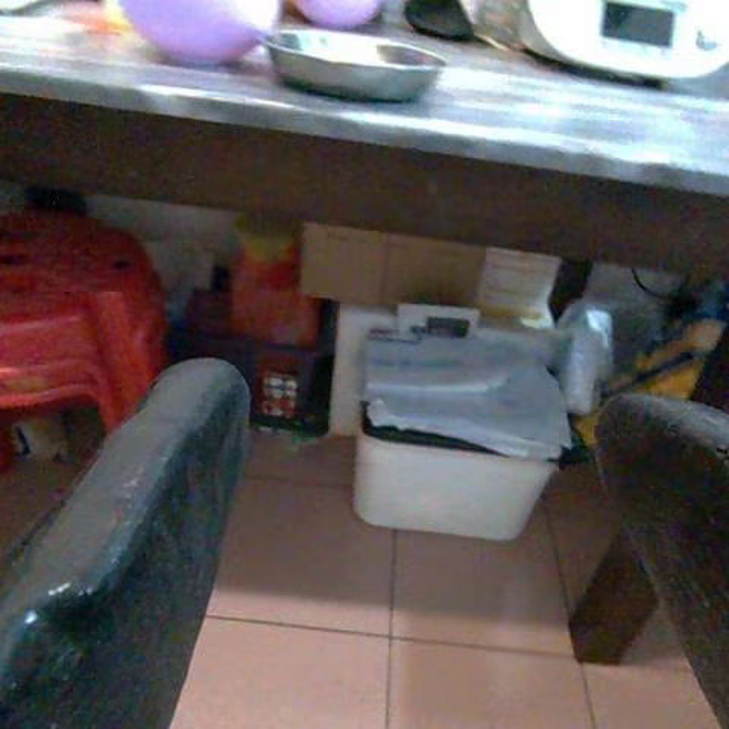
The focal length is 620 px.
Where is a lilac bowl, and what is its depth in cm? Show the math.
Pixel: (198, 31)
Endpoints: (138, 32), (268, 32)
Apparent size = 268 − 138 = 130 px
Real size ≈ 10.2 cm
Distance from the camera = focal length × real size / apparent size = 620 × 10.2 / 130 = 48.6 cm
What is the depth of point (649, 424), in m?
0.09
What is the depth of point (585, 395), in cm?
102.4
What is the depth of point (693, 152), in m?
0.48
